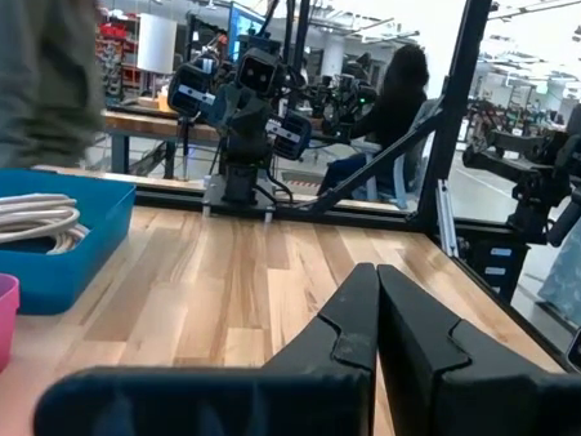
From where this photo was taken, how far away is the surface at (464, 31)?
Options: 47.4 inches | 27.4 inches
27.4 inches
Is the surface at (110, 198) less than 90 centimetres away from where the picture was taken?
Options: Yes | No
Yes
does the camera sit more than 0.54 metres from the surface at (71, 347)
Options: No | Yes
No
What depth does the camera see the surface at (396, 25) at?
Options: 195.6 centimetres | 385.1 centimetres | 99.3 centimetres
385.1 centimetres
